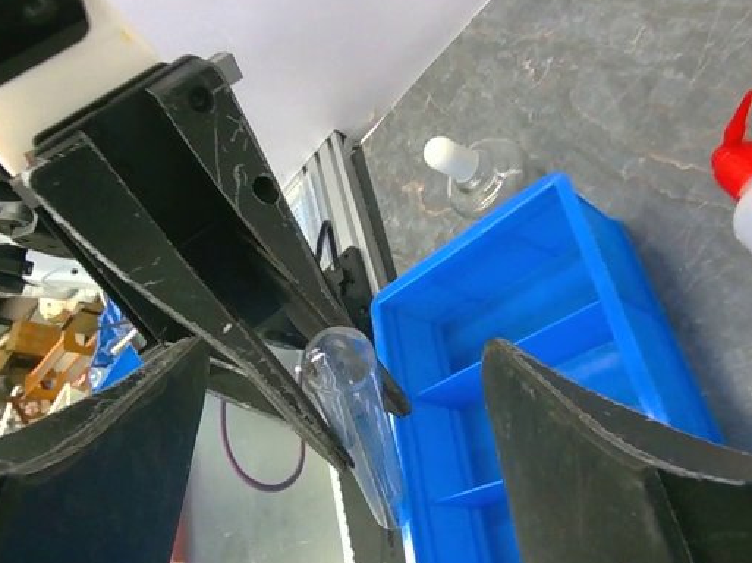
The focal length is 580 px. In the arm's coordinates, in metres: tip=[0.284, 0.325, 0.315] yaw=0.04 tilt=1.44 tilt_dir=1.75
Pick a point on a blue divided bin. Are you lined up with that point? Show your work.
Blue divided bin: pixel (546, 276)
Spot straight below the gripper: (745, 475)
Gap right in the picture ≈ -0.093 m
Gap up in the picture ≈ 0.167 m
Picture right, in the arm's axes = (cos(yaw), sin(yaw)) = (cos(0.04), sin(0.04)) = (0.999, 0.040)
Picture up, in the arm's axes = (-sin(yaw), cos(yaw)) = (-0.040, 0.999)
Move = gap right × picture right + gap up × picture up = -0.093 × (0.999, 0.040) + 0.167 × (-0.040, 0.999) = (-0.100, 0.163) m
Target = tip + move = (0.284, 0.325) + (-0.100, 0.163) = (0.184, 0.488) m
Length of the move = √((-0.100)² + 0.163²) = 0.191 m
Lined up (within 0.02 m)? 0.191 ≥ 0.02, so no
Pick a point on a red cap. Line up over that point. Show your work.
Red cap: pixel (741, 157)
Spot straight below the gripper: (745, 475)
Gap right in the picture ≈ 0.065 m
Gap up in the picture ≈ 0.167 m
Picture right, in the arm's axes = (cos(yaw), sin(yaw)) = (cos(0.04), sin(0.04)) = (0.999, 0.040)
Picture up, in the arm's axes = (-sin(yaw), cos(yaw)) = (-0.040, 0.999)
Move = gap right × picture right + gap up × picture up = 0.065 × (0.999, 0.040) + 0.167 × (-0.040, 0.999) = (0.058, 0.169) m
Target = tip + move = (0.284, 0.325) + (0.058, 0.169) = (0.342, 0.494) m
Length of the move = √(0.058² + 0.169²) = 0.179 m
Lined up before moving (within 0.02 m)? 0.179 ≥ 0.02, so no
